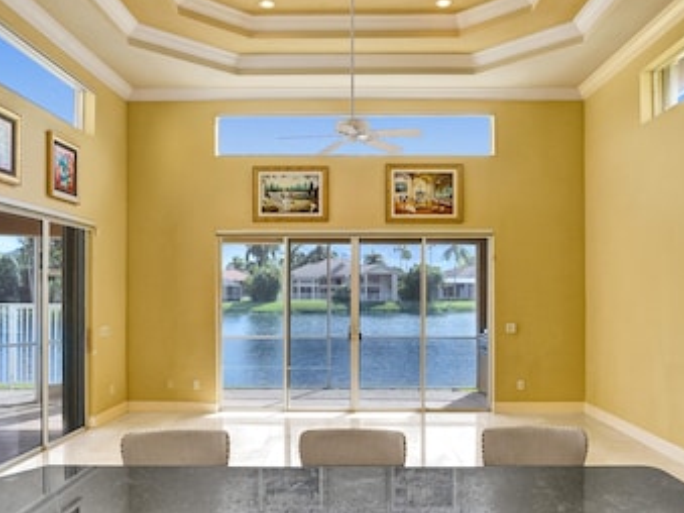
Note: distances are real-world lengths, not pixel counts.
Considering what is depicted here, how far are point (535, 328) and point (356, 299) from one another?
2.19 metres

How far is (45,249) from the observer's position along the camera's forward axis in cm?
588

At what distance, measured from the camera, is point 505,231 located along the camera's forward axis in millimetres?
7716

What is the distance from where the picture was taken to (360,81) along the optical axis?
24.4 ft

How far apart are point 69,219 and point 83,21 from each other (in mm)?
1795

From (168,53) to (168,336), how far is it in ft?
10.5

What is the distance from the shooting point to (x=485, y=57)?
698 cm

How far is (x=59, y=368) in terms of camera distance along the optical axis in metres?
6.21

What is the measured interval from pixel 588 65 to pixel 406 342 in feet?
12.1

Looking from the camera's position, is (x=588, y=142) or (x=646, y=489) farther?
(x=588, y=142)

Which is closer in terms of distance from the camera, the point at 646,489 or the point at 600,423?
the point at 646,489

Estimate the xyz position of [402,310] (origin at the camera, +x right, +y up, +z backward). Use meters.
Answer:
(0.74, -0.66, -7.76)

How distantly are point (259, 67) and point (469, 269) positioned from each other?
3.36 metres

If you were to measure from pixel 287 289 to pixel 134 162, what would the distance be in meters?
2.38

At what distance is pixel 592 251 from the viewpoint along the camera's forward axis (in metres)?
7.45

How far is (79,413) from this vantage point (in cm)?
658

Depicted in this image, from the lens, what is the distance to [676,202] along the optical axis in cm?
552

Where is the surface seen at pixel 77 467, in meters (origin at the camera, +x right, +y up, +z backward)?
(-0.91, -0.73, -2.19)

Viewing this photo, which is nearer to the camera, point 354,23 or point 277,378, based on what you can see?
point 354,23

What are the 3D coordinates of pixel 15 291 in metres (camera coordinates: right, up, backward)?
(-2.73, -0.31, -5.41)

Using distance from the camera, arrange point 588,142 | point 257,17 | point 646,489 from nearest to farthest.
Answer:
point 646,489
point 257,17
point 588,142

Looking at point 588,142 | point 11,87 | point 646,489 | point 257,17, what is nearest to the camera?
point 646,489

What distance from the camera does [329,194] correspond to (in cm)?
782
